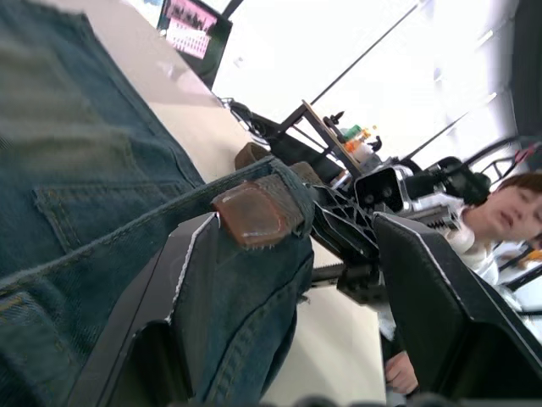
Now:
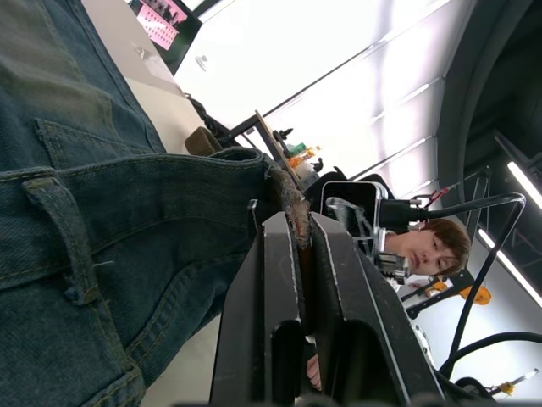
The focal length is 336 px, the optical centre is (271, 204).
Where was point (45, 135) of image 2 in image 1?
[45, 204]
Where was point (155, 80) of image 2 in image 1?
[187, 97]
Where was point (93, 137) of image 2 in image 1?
[110, 188]
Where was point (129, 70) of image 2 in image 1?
[155, 94]
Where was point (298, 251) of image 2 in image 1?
on the gripper
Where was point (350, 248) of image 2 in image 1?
on the gripper
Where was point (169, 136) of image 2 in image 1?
[207, 156]
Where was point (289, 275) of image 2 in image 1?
on the gripper
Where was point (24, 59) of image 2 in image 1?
[23, 117]
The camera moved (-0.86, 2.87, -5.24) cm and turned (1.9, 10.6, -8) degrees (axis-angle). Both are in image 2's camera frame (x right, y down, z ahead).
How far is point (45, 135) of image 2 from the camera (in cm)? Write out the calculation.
Same point in image 1: (45, 204)
Lens distortion: small
Corrected for the turn = (45, 204) rotated by (-1.9, -10.6, 8) degrees = (-57, 175)
Shift in x = -57 - 45 = -102 px
Pixels from centre = -57 - 271 = -328 px
Depth = (focal length · move right - pixels from centre · move ahead) / shift = (336 · (-0.86) - (-328) · (-5.24)) / (-102) = (-288.96 - 1718.72) / (-102) = -2007.68 / (-102) = 19.7 cm
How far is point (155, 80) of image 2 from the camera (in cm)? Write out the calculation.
Same point in image 1: (187, 97)
Lens distortion: small
Corrected for the turn = (187, 97) rotated by (-1.9, -10.6, 8) degrees = (135, 87)
Shift in x = 135 - 155 = -20 px
Pixels from centre = 135 - 271 = -136 px
Depth = (focal length · move right - pixels from centre · move ahead) / shift = (336 · (-0.86) - (-136) · (-5.24)) / (-20) = (-288.96 - 712.64) / (-20) = -1001.6 / (-20) = 50.1 cm
